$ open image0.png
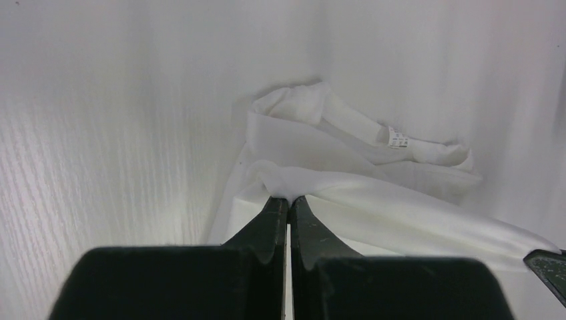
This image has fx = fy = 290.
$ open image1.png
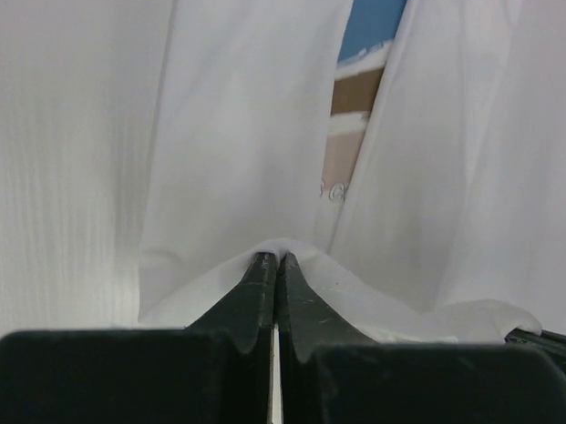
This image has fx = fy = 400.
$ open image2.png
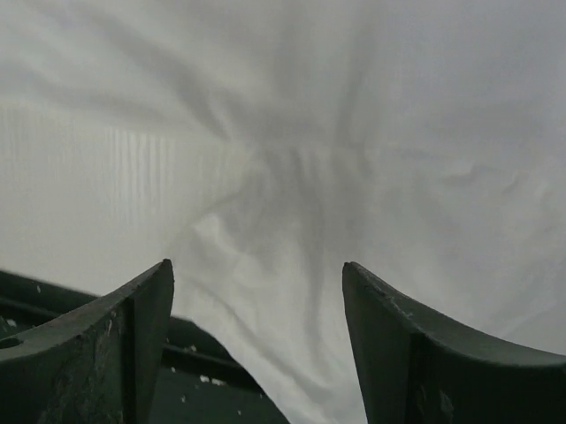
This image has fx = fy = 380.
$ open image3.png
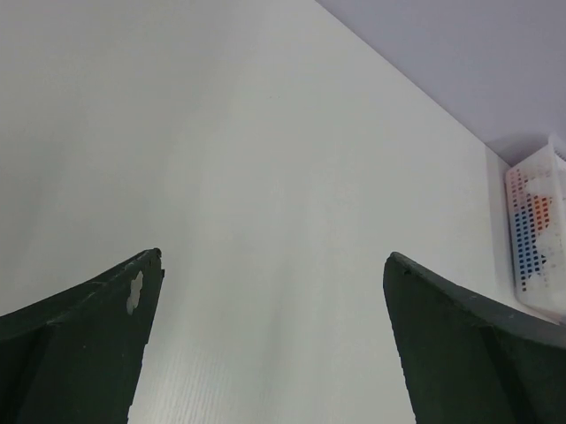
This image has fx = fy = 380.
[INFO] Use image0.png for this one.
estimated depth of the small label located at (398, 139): 27.2 cm.
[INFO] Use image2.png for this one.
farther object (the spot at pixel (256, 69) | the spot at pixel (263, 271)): The spot at pixel (263, 271).
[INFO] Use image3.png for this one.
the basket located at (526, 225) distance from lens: 71.5 cm.
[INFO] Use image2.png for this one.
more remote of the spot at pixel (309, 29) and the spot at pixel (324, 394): The spot at pixel (324, 394).
